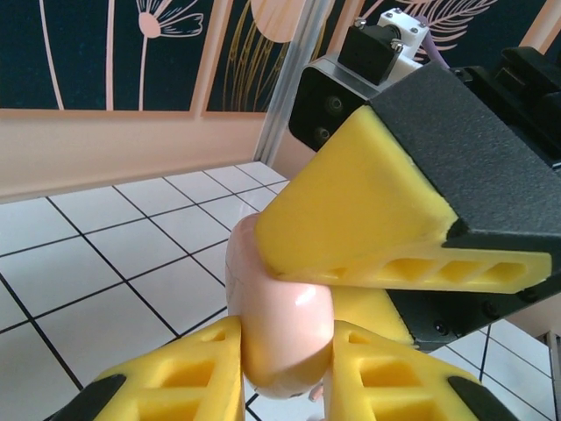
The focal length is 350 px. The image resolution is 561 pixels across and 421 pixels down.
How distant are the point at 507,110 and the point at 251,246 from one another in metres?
0.08

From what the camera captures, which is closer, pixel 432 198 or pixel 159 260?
pixel 432 198

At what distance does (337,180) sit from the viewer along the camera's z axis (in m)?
0.07

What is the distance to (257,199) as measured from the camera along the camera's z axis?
2.321ft

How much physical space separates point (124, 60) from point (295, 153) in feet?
1.57

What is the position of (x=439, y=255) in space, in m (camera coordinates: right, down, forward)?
(0.032, 0.009, 0.068)

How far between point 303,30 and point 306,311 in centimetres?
83.9

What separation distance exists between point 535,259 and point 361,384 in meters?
0.04

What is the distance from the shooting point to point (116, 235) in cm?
47.4

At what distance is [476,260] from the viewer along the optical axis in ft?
0.23

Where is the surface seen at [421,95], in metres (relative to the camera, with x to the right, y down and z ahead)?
(0.033, -0.027, 0.080)

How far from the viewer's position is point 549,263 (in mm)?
73

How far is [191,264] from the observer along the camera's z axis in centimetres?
47.6

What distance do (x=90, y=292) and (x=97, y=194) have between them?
20.9 centimetres

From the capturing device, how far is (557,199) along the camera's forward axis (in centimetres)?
6.8

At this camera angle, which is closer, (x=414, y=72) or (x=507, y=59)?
(x=414, y=72)

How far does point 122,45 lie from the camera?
506 millimetres

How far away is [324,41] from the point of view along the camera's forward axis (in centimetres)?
78.8

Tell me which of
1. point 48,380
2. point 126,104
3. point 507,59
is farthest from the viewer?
point 126,104

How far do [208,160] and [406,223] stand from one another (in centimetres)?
76.5

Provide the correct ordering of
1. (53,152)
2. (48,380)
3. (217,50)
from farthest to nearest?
(217,50) > (53,152) > (48,380)

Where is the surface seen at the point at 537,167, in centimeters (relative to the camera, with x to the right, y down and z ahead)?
(5.5, -0.9, 7.2)

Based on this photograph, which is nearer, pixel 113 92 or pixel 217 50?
pixel 113 92
